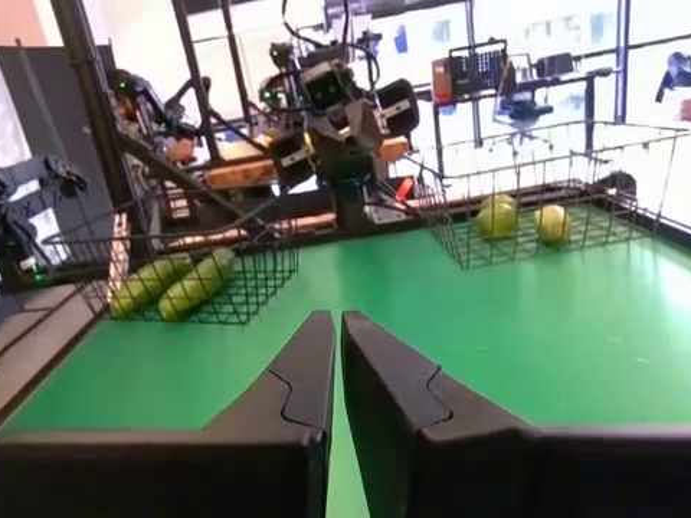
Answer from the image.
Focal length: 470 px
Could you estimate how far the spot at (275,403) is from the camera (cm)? Close to 6.4 cm.
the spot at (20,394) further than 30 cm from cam Yes.
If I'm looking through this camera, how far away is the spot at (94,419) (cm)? Maybe 41.0 cm.
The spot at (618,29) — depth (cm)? It's about 386.0 cm away.
